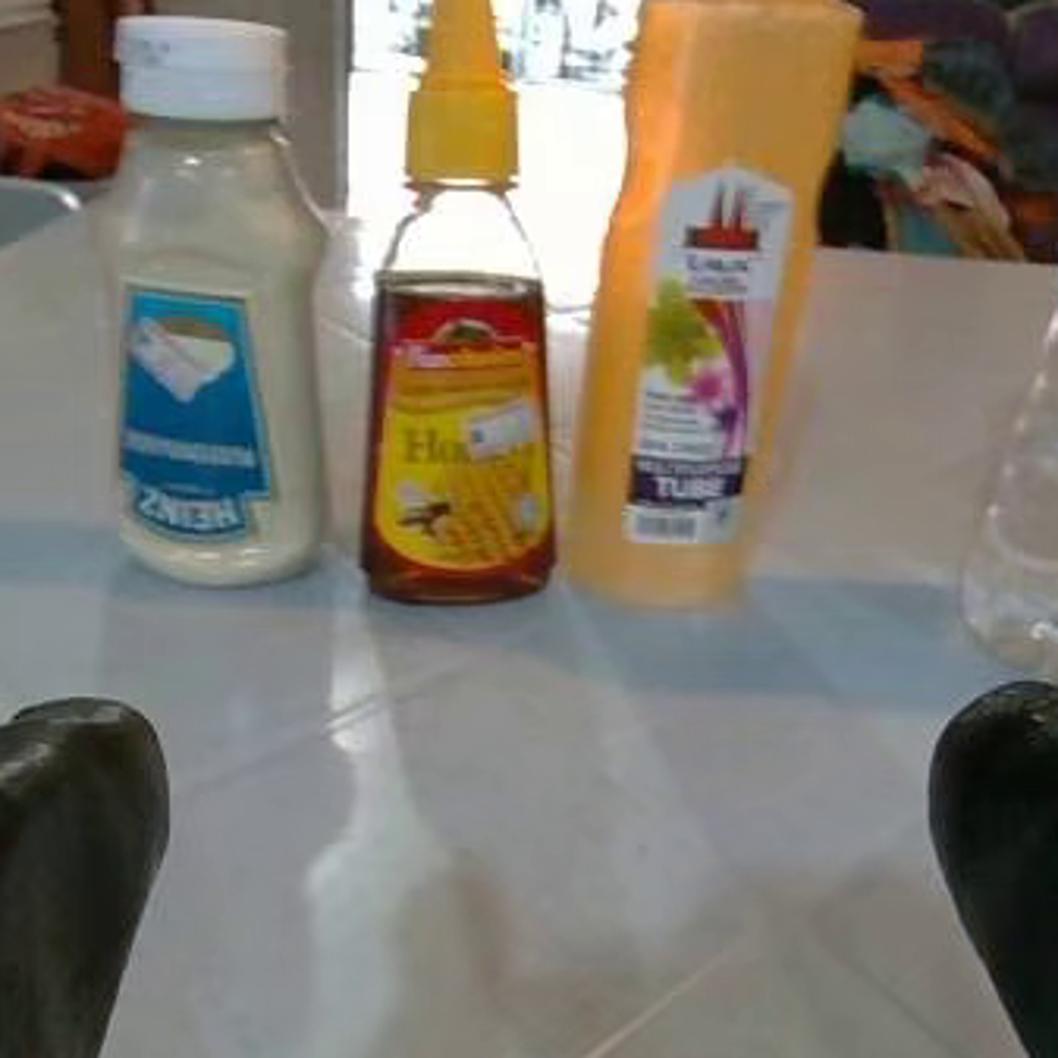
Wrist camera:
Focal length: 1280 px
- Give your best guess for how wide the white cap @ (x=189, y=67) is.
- 2.2 cm
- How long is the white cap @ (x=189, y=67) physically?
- 3.7 cm
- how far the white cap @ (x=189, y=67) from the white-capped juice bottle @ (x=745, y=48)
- 12.7 cm
